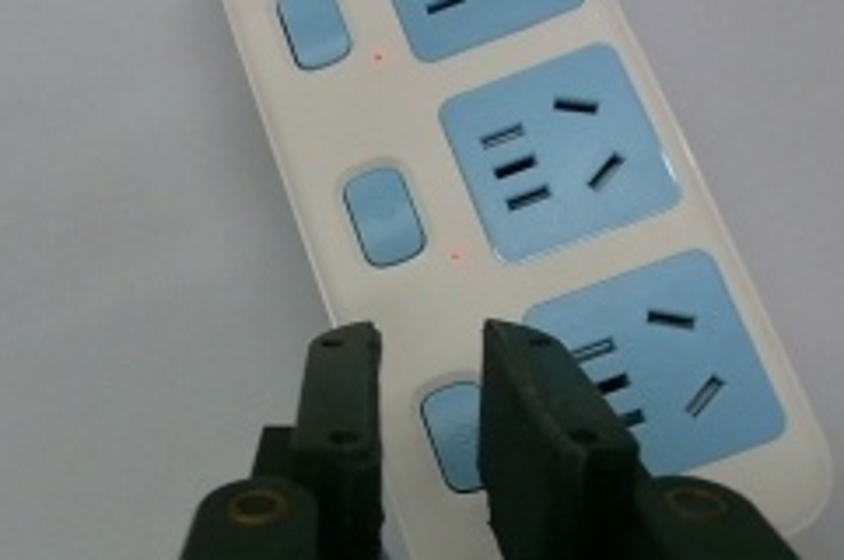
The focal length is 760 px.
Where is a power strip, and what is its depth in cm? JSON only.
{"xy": [499, 190], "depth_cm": 13.7}
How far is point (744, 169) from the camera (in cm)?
16.2
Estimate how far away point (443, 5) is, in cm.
14.5
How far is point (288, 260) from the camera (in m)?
0.17
